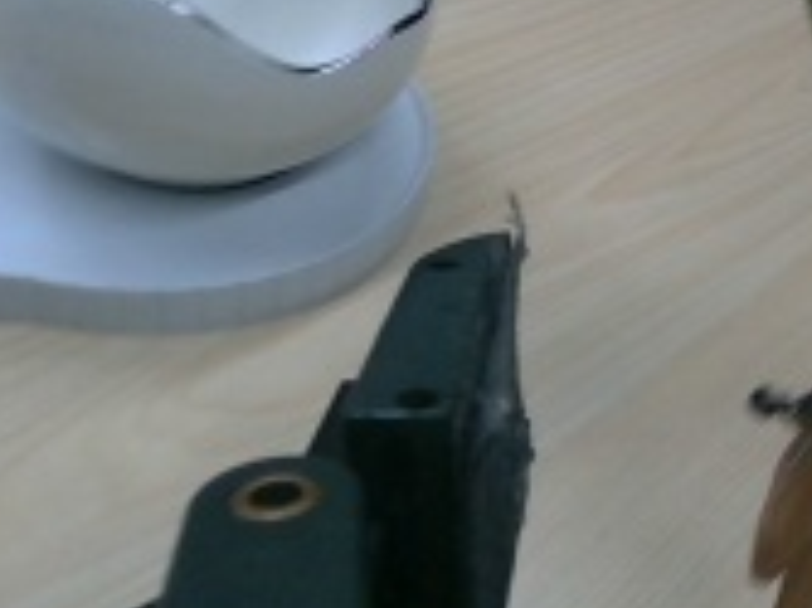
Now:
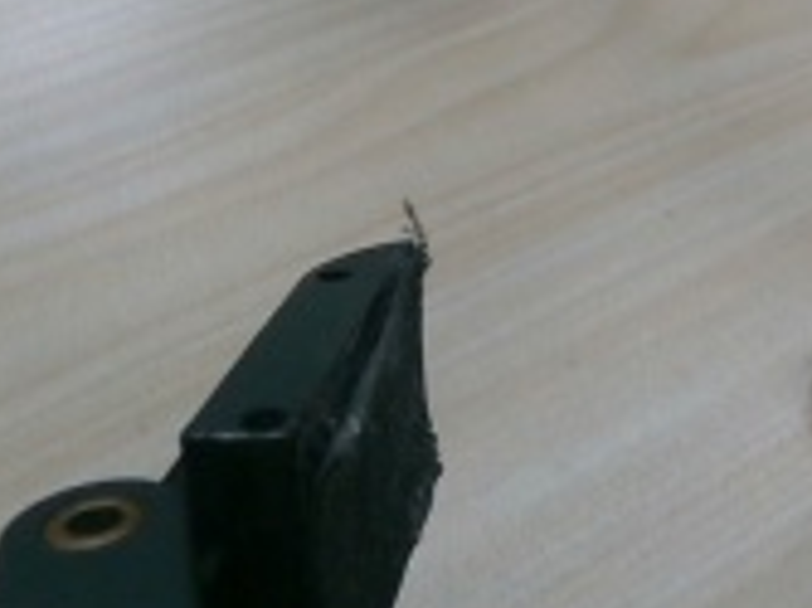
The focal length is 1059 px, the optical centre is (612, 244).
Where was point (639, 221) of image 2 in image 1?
out of view
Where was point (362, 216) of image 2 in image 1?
out of view
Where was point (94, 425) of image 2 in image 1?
out of view
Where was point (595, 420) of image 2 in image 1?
out of view
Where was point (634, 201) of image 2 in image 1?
out of view
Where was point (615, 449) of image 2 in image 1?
out of view
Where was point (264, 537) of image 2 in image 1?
on the gripper
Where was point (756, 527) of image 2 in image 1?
out of view
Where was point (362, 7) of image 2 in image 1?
out of view
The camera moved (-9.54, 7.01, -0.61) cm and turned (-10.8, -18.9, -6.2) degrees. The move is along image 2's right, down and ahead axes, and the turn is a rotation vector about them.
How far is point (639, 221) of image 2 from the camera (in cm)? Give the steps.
Match in image 1: out of view, so can't triangulate
Estimated depth: about 21.6 cm
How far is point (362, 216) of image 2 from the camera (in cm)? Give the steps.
Match in image 1: out of view, so can't triangulate
Estimated depth: about 21.0 cm
